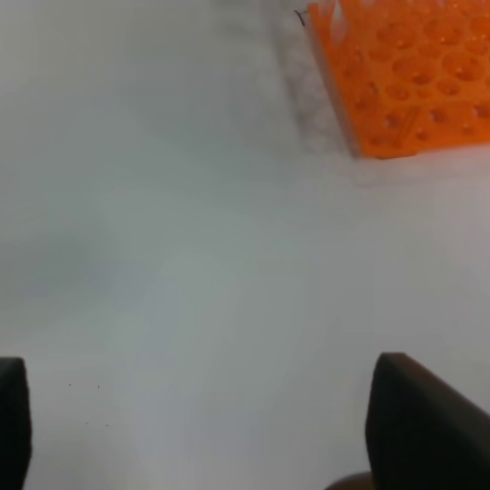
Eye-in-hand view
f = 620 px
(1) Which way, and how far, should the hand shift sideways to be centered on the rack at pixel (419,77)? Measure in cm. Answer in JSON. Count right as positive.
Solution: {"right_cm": 15.3}
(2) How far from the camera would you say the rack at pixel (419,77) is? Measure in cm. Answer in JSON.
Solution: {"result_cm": 41.1}
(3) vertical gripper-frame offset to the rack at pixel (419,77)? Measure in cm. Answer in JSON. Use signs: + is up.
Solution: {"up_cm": 1.9}
